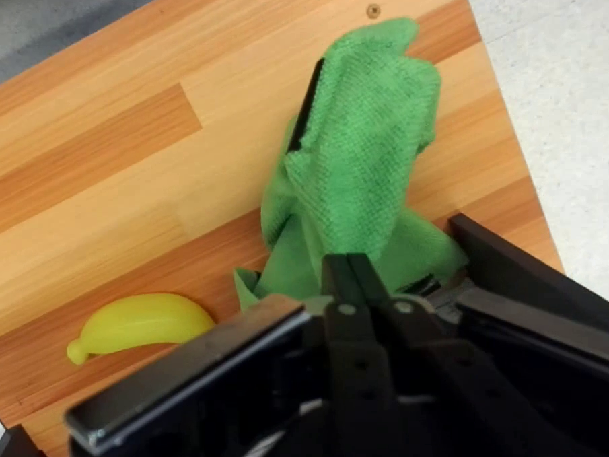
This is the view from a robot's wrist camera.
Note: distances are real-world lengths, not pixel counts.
(1) Report the point-to-point distance between pixel (x=233, y=256) and pixel (x=494, y=78). Tell me briefly.
Solution: Roughly 198 mm.
(2) Looking at this photo, is pixel (x=44, y=354) farther from the camera than pixel (x=69, y=24)? Reply YES or NO.
Solution: NO
(3) Guess how far pixel (x=201, y=131) is from the lens. Answer in a sentence.
Solution: I'd estimate 305 mm.
(4) Depth reading at pixel (x=455, y=220)? Answer in a sentence.
Solution: I'd say 320 mm.
(5) How far back from the lens is pixel (x=494, y=78)? Answer in a sentence.
Solution: It's roughly 313 mm from the lens.
(6) Please estimate how far pixel (x=44, y=354) lies from pixel (x=383, y=81). Tell me briefly.
Solution: Somewhere around 295 mm.
(7) Is pixel (x=233, y=256) more than 200 mm from where the picture was taken? Reply YES or NO.
Solution: YES
